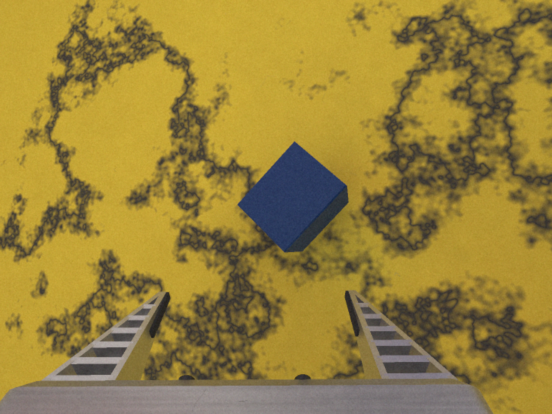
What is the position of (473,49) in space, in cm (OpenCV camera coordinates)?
(13.3, -10.6, 19.7)

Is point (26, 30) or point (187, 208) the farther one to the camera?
point (26, 30)

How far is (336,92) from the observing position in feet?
0.714

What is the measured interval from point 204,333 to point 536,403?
0.207 meters

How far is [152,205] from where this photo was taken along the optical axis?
0.245 meters

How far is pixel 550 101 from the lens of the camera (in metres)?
0.182

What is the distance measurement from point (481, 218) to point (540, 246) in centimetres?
3.4

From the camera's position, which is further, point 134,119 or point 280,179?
point 134,119

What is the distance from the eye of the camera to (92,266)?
0.825 ft

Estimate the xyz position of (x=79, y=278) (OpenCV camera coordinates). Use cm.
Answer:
(-17.0, 6.2, 25.3)

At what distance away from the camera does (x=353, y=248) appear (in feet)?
0.654

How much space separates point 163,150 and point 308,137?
124 millimetres

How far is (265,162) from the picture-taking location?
22.4 centimetres

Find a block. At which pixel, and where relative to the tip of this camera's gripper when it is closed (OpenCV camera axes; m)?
(295, 199), offset (0.019, -0.046, 0.014)

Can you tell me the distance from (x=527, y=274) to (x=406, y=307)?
0.070 metres

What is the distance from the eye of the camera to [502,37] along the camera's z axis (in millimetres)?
194

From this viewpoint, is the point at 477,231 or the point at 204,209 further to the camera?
the point at 204,209

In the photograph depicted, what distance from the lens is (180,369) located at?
0.219 meters
